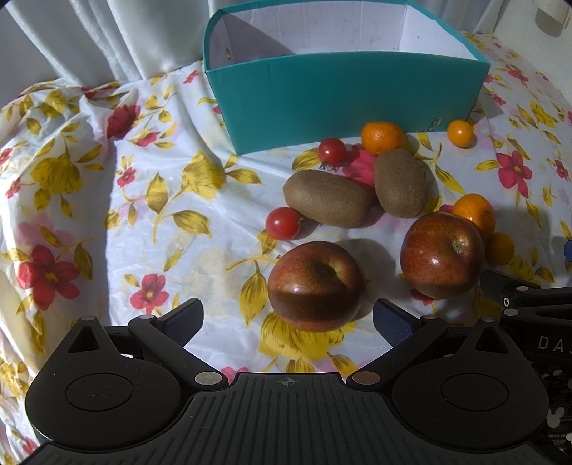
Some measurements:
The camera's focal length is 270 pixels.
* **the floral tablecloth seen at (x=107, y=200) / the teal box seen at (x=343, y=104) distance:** 288 mm
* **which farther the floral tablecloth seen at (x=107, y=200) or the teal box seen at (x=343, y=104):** the floral tablecloth
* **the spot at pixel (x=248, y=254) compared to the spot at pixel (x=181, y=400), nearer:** the spot at pixel (x=181, y=400)
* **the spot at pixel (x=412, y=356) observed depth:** 69 mm
